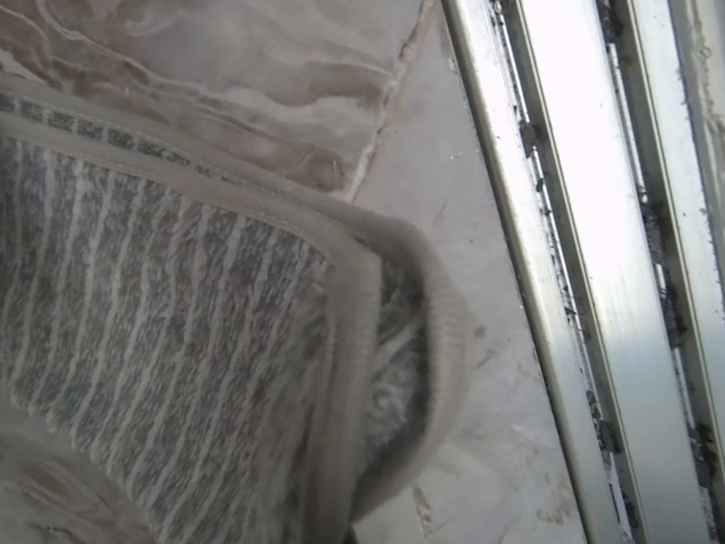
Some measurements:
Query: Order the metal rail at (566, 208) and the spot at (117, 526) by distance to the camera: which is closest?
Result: metal rail at (566, 208)
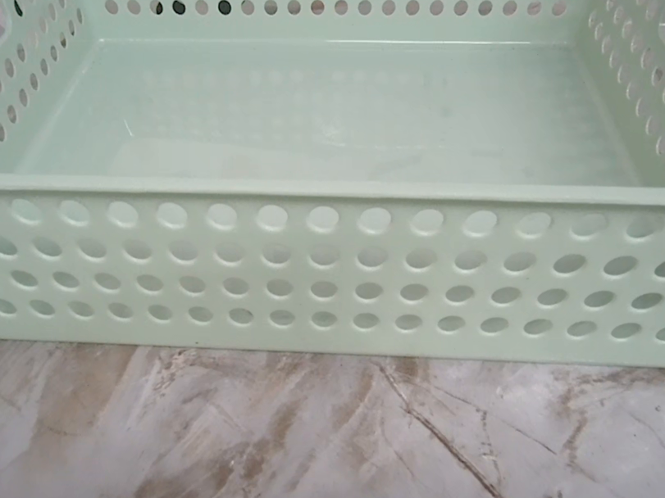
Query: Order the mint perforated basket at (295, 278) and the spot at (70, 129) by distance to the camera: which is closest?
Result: mint perforated basket at (295, 278)
